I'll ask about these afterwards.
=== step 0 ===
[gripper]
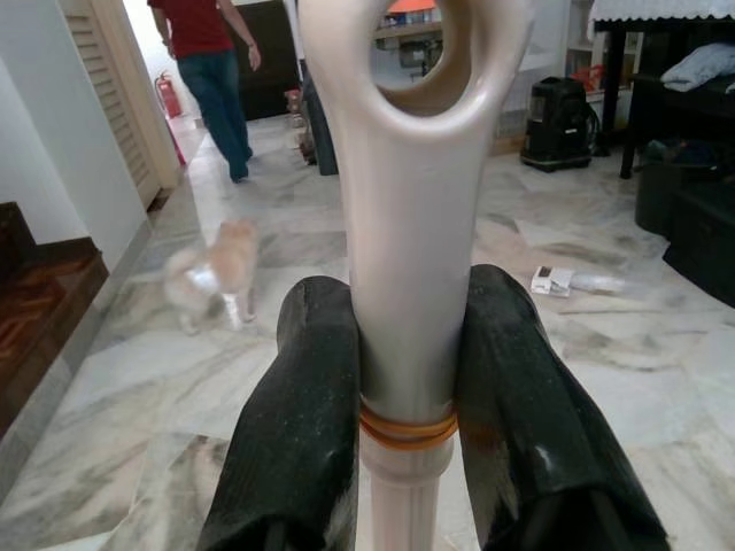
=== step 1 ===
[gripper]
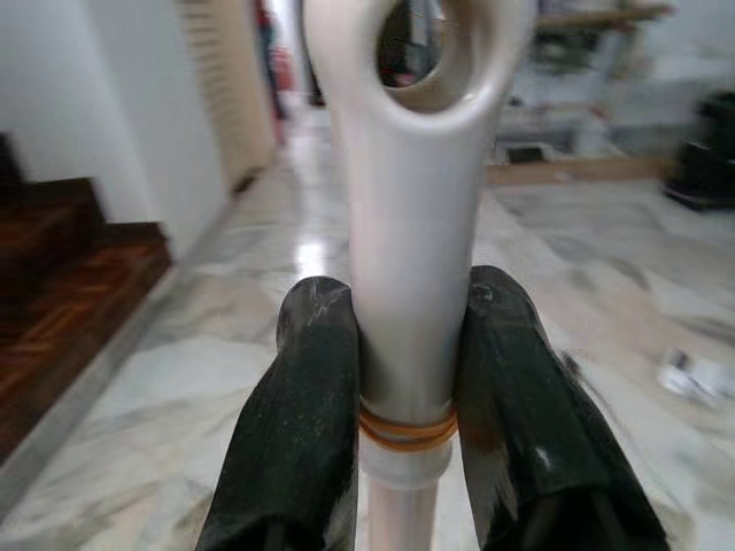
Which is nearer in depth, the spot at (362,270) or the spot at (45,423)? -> The spot at (362,270).
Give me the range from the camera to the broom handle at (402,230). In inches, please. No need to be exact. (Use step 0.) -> Approximately 3 inches.
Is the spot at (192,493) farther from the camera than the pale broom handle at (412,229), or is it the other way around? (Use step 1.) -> The spot at (192,493).
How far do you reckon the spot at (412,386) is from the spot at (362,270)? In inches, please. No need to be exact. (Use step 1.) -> Approximately 1 inch.
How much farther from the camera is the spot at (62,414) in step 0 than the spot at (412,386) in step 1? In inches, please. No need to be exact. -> 46 inches.
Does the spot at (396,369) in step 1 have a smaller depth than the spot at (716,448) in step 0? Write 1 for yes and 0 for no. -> 1
